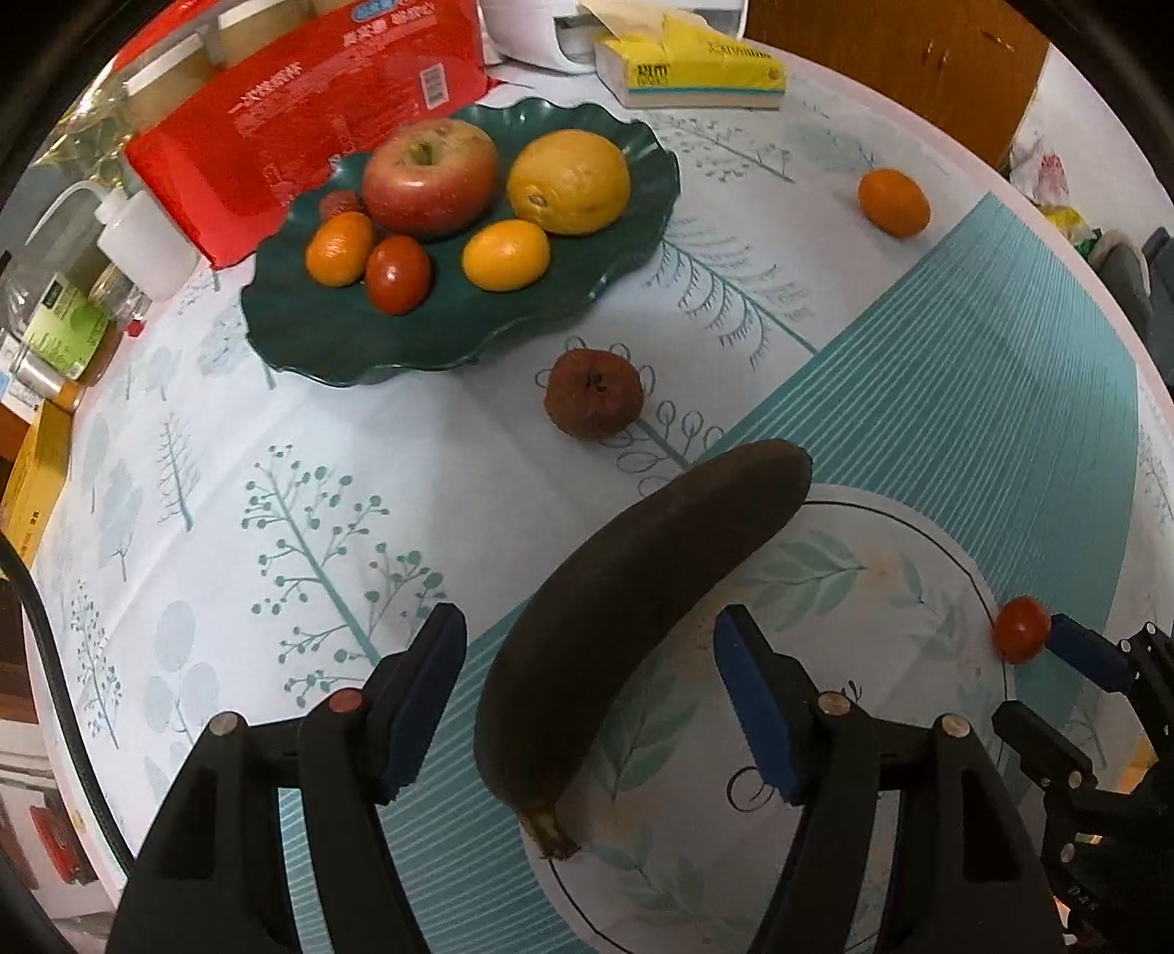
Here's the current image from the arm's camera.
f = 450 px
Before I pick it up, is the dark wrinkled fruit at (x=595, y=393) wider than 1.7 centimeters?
Yes
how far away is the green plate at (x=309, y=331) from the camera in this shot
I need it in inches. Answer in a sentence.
Seen from the camera, the green plate at (x=309, y=331) lies at a depth of 6.8 inches.
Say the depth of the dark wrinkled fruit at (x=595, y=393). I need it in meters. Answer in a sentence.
The dark wrinkled fruit at (x=595, y=393) lies at roughly 0.137 meters from the camera.
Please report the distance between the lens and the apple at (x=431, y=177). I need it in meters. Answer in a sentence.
In this image, the depth of the apple at (x=431, y=177) is roughly 0.149 meters.
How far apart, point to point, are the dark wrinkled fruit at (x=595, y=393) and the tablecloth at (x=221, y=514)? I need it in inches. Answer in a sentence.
The Euclidean distance from the dark wrinkled fruit at (x=595, y=393) to the tablecloth at (x=221, y=514) measures 7.2 inches.
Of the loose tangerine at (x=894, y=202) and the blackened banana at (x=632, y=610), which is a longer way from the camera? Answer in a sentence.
Comparing how far the loose tangerine at (x=894, y=202) and the blackened banana at (x=632, y=610) are from the camera, the farther is the loose tangerine.
